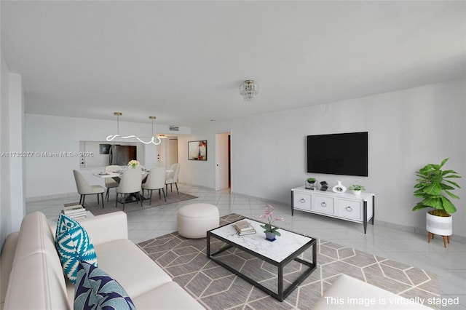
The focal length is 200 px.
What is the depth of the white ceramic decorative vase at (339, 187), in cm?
369.3
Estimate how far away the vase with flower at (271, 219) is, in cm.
222.9
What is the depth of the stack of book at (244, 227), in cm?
239.5
